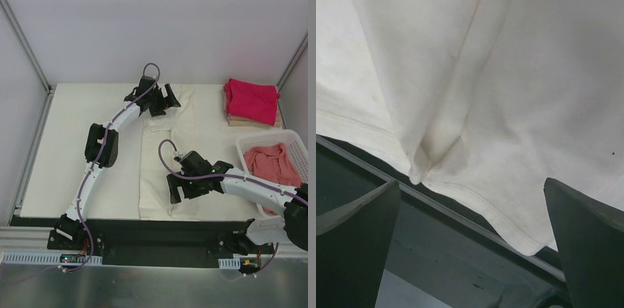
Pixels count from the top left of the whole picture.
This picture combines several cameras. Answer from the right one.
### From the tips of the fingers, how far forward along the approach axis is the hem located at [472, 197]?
Approximately 2.7 cm.

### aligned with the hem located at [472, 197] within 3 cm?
nope

